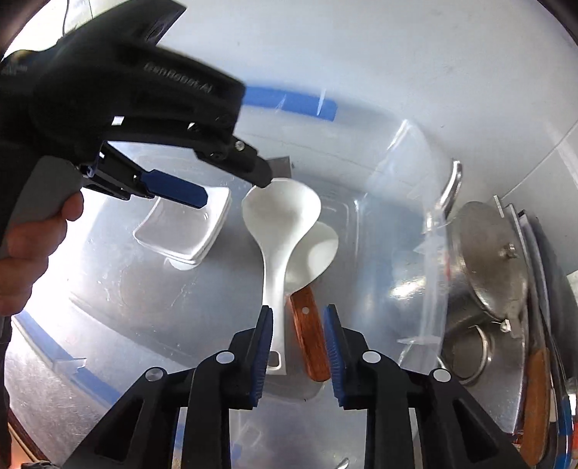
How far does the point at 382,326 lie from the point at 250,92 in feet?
0.890

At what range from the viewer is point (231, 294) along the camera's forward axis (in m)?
0.231

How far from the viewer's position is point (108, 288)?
0.225 meters

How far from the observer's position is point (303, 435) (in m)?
0.167

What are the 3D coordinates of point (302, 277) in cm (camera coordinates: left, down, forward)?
(-1.3, 3.9, 21.6)

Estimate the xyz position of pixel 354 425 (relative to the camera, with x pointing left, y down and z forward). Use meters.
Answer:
(-0.064, 0.189, 0.172)

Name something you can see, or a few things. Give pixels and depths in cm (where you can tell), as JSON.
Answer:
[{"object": "top paddle", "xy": [283, 221]}, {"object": "wooden handle", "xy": [310, 343], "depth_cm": 19.9}]

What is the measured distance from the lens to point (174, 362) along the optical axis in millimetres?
195

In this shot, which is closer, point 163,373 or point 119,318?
point 163,373

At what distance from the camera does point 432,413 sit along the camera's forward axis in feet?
0.142

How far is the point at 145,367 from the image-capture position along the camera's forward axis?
189 mm

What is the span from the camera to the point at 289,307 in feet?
0.738

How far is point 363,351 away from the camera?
0.256ft

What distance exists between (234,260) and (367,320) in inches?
6.05

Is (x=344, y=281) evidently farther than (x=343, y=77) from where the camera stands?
Yes

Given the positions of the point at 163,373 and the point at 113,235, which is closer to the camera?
the point at 163,373

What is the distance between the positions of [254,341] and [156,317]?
19.1cm

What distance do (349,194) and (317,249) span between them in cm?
11.1
